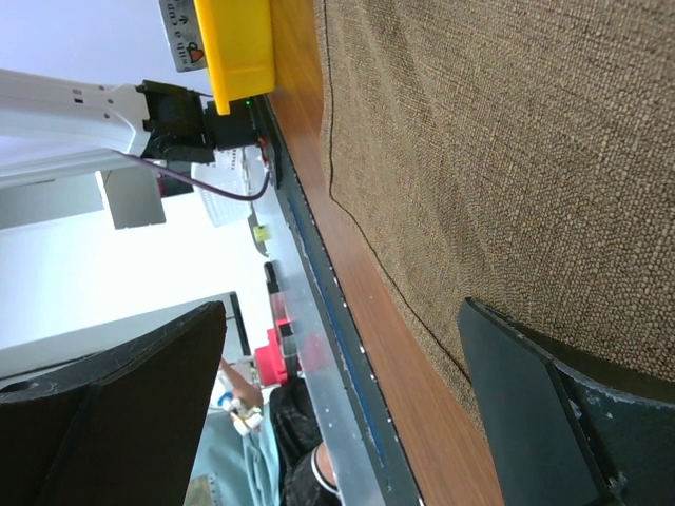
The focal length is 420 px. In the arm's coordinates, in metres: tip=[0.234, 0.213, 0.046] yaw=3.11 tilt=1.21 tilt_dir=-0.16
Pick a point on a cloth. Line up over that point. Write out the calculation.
Cloth: pixel (498, 139)
Spot straight below the gripper: (441, 280)
Error right in the picture: about 0.012 m
Error up in the picture: about 0.065 m
Picture right, in the arm's axes = (cos(yaw), sin(yaw)) = (cos(3.11), sin(3.11)) = (-1.000, 0.032)
Picture up, in the arm's axes = (-sin(yaw), cos(yaw)) = (-0.032, -1.000)
Move = error right * picture right + error up * picture up = 0.012 * (-1.000, 0.032) + 0.065 * (-0.032, -1.000) = (-0.014, -0.065) m
Goal = tip + move = (0.234, 0.213) + (-0.014, -0.065) = (0.220, 0.148) m
Distance to move = sqrt((-0.014)^2 + (-0.065)^2) = 0.066 m
Already lined up (within 0.02 m)? 0.066 >= 0.02, so no
